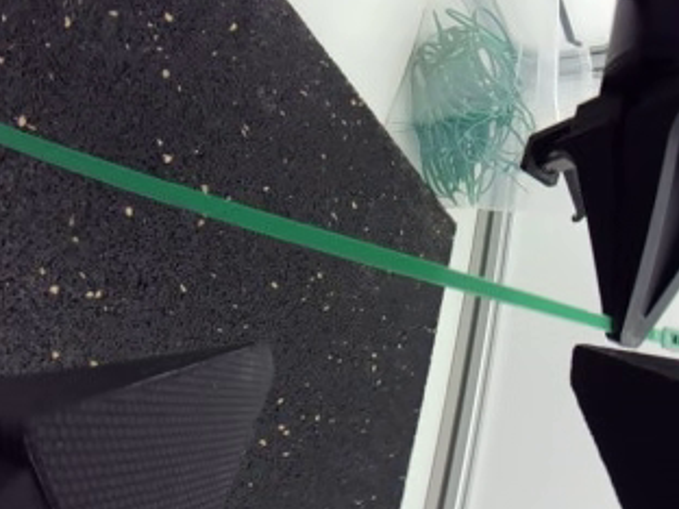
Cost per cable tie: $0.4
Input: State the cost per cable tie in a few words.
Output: $0.4 per cable tie
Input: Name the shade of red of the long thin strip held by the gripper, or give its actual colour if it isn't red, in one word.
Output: Green
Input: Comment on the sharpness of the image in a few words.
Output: Somewhat soft and low resolution
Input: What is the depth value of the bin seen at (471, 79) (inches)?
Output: 17.0 in
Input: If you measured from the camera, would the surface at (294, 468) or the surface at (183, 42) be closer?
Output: The surface at (183, 42)
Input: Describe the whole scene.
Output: A dark gripper holds a long, thin green strip that looks like a cable tie, stretched across a black speckled mat. A clear container with a tangle of thin green strands sits on a white surface near the top right. Another dark, ridged gripper part shows at the lower left.
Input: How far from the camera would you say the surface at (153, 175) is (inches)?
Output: 10.3 in
